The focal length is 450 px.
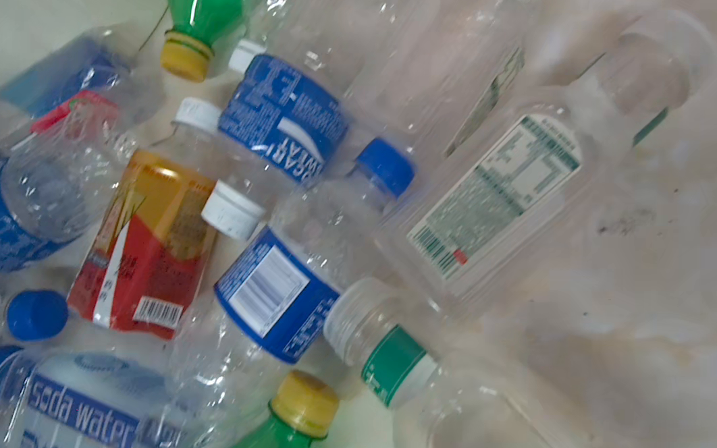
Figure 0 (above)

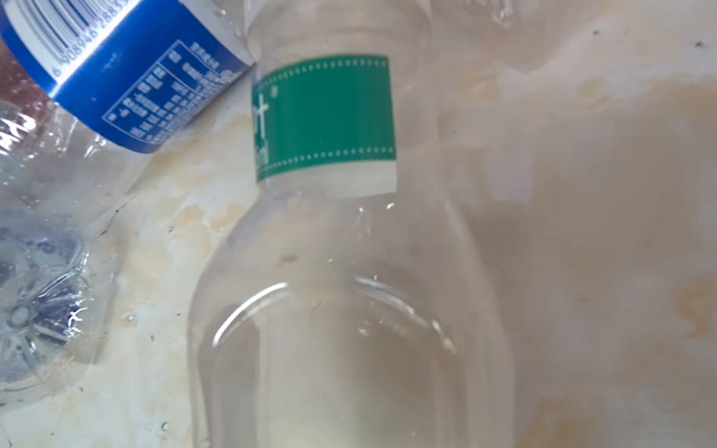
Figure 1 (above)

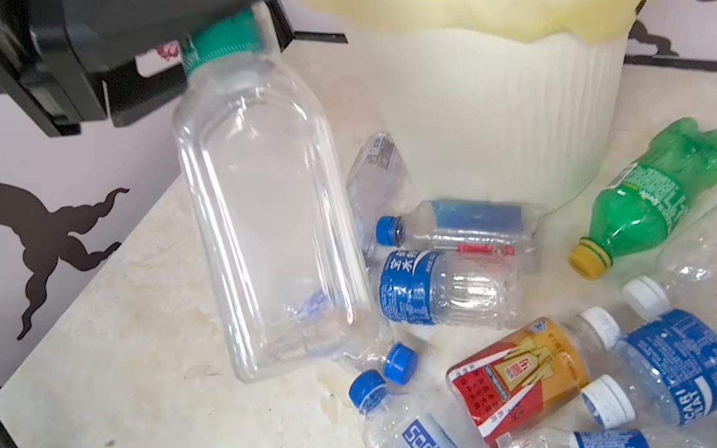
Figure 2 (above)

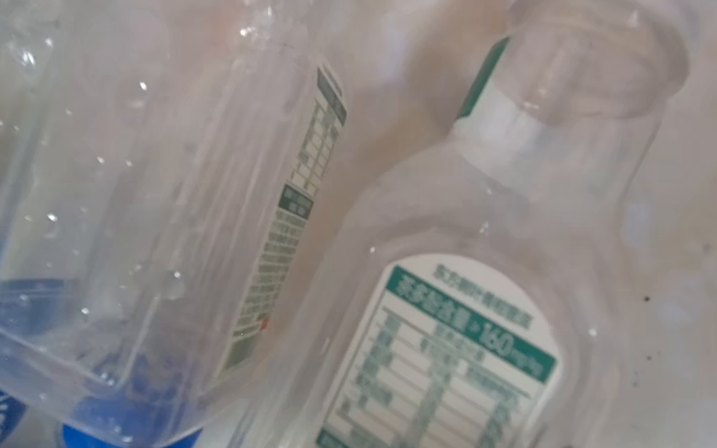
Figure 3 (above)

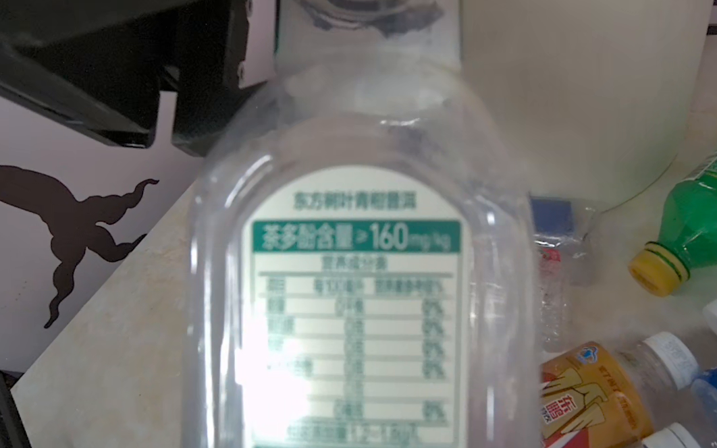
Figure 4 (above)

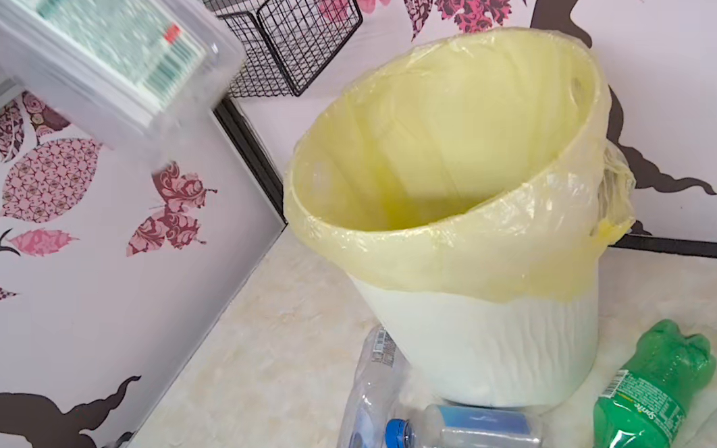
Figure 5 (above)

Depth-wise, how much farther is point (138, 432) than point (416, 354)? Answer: 31.6 cm.
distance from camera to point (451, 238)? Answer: 28.7 cm.
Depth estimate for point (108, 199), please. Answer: 69.7 cm.
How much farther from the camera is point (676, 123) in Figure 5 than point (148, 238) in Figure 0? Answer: 25.1 cm.
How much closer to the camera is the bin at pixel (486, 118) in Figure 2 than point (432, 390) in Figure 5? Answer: 18.5 cm.
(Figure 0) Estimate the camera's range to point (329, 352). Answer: 25.7 cm.
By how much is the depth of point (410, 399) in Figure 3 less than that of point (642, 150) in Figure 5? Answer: 45.9 cm.
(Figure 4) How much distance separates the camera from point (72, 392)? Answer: 53.5 cm.
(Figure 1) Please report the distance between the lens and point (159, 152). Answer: 17.0 cm.
